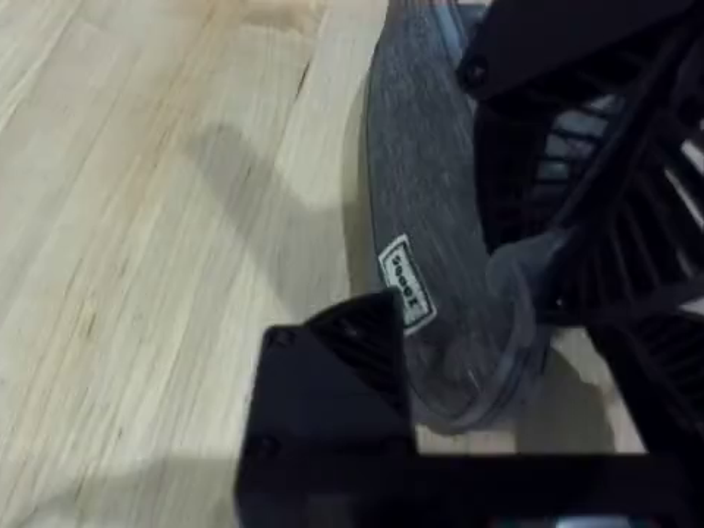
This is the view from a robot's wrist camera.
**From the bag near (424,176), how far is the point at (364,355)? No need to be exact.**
8 centimeters

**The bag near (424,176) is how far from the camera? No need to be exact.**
20 centimeters

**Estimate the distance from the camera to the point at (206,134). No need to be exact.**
30 centimeters

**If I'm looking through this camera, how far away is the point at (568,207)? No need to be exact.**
13 centimeters

